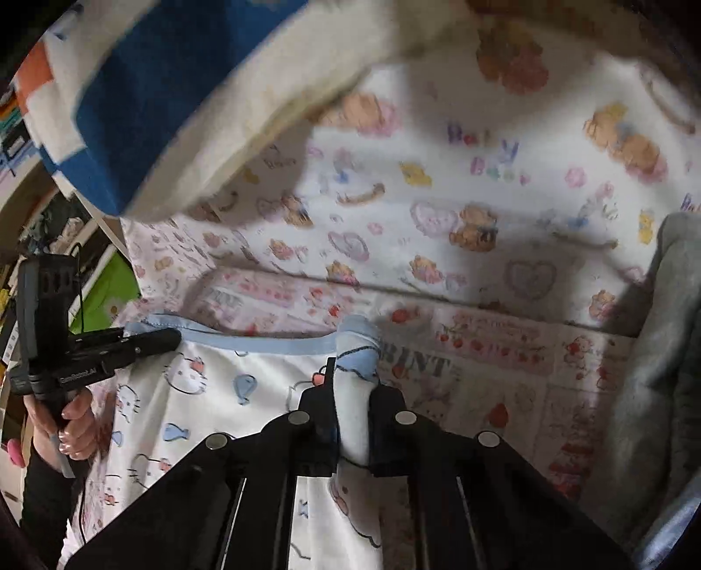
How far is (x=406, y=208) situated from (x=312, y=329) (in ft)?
0.315

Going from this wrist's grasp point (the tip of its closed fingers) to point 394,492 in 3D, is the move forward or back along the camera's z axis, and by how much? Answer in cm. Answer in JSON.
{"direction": "back", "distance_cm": 2.9}

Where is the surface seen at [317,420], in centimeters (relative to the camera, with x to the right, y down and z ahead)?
(-1.1, 4.3, 8.6)

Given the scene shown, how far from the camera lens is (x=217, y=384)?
17.3 cm

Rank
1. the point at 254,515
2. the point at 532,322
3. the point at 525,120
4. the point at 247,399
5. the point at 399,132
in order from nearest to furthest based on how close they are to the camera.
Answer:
1. the point at 254,515
2. the point at 525,120
3. the point at 399,132
4. the point at 532,322
5. the point at 247,399

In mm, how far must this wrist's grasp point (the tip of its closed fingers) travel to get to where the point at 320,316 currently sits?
59

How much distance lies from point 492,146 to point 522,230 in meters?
0.050

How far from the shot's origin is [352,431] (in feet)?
0.277

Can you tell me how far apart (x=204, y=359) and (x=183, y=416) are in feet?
0.166

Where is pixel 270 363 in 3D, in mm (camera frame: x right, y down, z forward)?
(-51, 43, 164)

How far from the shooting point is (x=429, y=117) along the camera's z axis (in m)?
0.088

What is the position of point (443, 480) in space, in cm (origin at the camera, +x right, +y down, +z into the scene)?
(2.4, 4.9, 5.6)

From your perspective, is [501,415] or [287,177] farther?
[287,177]

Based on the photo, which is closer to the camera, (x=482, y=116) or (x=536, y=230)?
(x=482, y=116)

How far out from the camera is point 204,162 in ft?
0.387

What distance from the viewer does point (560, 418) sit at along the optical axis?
0.302 ft

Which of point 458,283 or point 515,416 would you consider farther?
point 458,283

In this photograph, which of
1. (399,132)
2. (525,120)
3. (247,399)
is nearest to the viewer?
(525,120)

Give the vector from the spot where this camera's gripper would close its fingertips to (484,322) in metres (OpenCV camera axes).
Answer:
(0.075, -0.022, 0.010)

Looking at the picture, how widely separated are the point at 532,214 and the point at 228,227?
10.03 inches

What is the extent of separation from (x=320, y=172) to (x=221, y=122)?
6.6 centimetres

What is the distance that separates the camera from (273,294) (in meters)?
0.207

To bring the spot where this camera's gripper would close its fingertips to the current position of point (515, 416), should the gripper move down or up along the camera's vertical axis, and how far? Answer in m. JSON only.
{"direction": "down", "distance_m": 0.022}

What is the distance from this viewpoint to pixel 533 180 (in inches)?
3.45

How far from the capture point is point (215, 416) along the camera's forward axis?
0.157 m

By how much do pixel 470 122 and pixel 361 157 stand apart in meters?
0.059

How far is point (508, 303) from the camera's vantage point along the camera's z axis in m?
0.154
